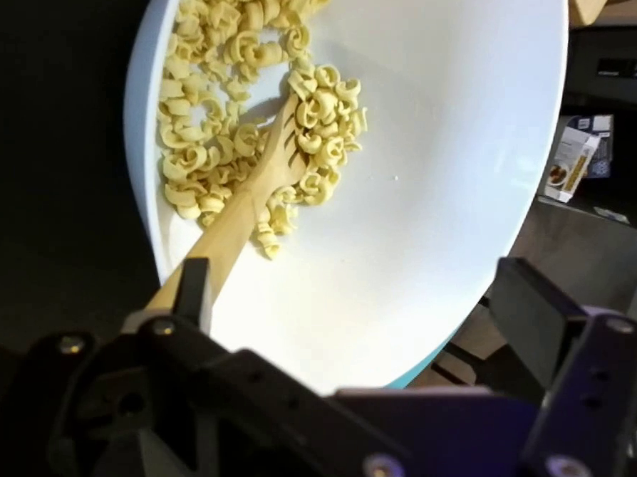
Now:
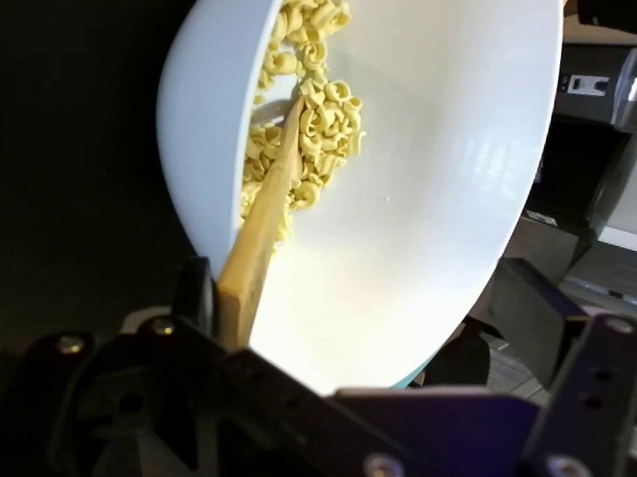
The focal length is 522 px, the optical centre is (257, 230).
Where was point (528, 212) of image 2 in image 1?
[595, 209]
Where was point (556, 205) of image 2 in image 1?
[629, 201]
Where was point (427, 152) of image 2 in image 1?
[430, 144]
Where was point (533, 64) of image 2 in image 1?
[538, 47]
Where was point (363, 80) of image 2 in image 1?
[364, 70]
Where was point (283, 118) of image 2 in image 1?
[275, 114]
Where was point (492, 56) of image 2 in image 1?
[494, 40]
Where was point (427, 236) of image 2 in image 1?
[428, 232]
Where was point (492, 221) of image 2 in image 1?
[497, 217]
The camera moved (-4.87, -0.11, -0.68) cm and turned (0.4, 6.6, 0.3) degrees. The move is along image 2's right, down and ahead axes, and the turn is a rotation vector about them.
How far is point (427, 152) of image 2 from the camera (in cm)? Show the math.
Match in image 1: (430, 144)
Lens distortion: small
Without the rotation = (430, 144) rotated by (-0.4, -6.6, -0.3) degrees = (365, 150)
Disparity in x = 365 - 427 = -62 px
Pixels from centre = 365 - 257 = 108 px
Depth = (focal length × move right - pixels from centre × move ahead) / disparity = (522 × (-4.87) - 108 × (-0.68)) / (-62) = (-2542.14 - (-73.44)) / (-62) = -2468.7 / (-62) = 39.8 cm
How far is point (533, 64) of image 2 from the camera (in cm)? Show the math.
Match in image 1: (538, 47)
Lens distortion: small
Without the rotation = (538, 47) rotated by (-0.4, -6.6, -0.3) degrees = (463, 59)
Disparity in x = 463 - 533 = -70 px
Pixels from centre = 463 - 257 = 206 px
Depth = (focal length × move right - pixels from centre × move ahead) / disparity = (522 × (-4.87) - 206 × (-0.68)) / (-70) = (-2542.14 - (-140.08)) / (-70) = -2402.06 / (-70) = 34.3 cm
